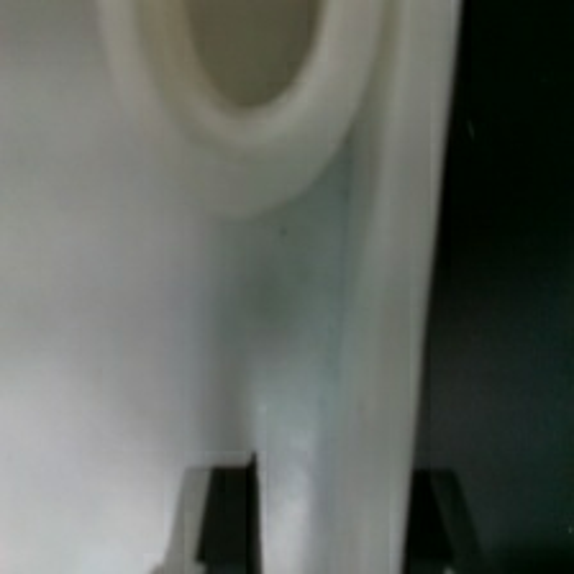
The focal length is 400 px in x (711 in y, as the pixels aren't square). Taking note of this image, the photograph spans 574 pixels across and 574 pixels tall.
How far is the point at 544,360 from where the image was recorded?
0.323 ft

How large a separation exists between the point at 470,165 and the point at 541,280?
0.03 metres

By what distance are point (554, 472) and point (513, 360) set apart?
2.3 cm

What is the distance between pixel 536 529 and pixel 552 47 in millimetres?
69

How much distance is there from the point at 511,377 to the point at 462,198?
33mm

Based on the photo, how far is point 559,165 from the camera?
0.293ft

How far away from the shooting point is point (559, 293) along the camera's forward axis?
9.5cm

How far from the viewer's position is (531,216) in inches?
3.60

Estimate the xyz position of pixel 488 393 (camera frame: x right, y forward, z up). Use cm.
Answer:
(4.8, 9.9, -1.5)

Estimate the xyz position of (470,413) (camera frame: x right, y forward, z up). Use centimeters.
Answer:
(4.4, 10.0, -1.8)

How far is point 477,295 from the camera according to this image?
94 mm

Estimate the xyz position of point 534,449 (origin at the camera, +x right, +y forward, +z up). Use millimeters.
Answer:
(62, 103, -24)

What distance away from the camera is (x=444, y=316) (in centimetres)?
8.7

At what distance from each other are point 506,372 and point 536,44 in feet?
0.14

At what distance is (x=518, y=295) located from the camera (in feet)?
0.31

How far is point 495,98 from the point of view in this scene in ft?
0.28

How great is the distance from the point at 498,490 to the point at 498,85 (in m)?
0.06

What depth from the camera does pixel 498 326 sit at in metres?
0.10
